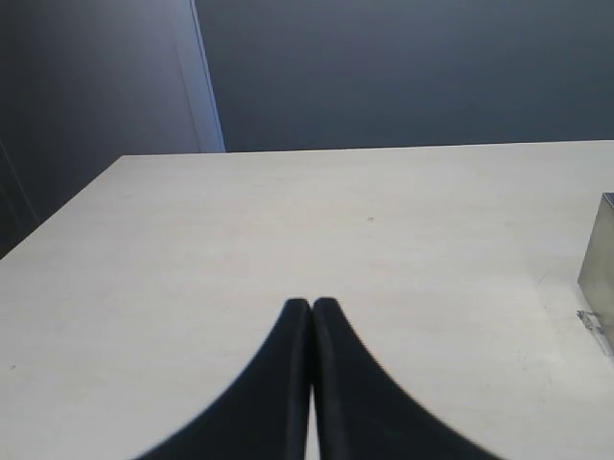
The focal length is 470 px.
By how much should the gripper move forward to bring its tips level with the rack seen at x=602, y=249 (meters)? About 0.238 meters.
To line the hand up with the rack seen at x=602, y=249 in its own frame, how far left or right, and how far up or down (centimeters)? Right by 23.1 centimeters / down by 8.9 centimeters.
